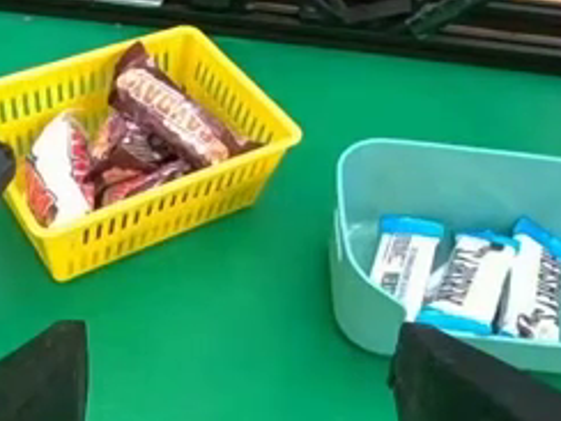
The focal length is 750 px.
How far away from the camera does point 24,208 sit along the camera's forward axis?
0.33 m

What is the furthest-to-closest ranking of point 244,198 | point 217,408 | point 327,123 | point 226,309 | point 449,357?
point 327,123 > point 244,198 > point 226,309 > point 217,408 > point 449,357

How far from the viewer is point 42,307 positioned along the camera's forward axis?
35.4 cm

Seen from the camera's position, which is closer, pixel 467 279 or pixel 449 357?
pixel 449 357

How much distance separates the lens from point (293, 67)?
1.724 ft

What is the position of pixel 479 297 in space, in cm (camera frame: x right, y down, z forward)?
(9.2, 4.2, 37.6)

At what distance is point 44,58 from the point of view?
1.583 feet

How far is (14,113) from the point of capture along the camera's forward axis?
15.36 inches

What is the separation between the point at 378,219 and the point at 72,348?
1.125 ft

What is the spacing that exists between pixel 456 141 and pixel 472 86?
2.54 inches

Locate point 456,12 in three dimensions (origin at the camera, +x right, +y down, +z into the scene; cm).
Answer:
(11.6, -13.4, 53.7)

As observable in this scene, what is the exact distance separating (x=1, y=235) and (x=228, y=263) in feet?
0.40

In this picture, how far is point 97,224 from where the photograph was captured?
342 mm

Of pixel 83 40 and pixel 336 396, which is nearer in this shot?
pixel 336 396

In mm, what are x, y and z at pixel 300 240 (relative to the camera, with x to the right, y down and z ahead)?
(9, 17, 419)

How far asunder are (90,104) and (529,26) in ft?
1.16

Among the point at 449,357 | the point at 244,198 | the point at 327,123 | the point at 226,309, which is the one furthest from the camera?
the point at 327,123

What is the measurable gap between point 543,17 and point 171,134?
34.4 centimetres

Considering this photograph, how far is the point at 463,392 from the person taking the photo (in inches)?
3.45

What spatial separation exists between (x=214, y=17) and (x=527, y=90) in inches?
8.83

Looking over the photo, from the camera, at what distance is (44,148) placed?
38.6 centimetres

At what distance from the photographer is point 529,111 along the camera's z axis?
1.773 ft

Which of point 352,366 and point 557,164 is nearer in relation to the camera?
point 352,366
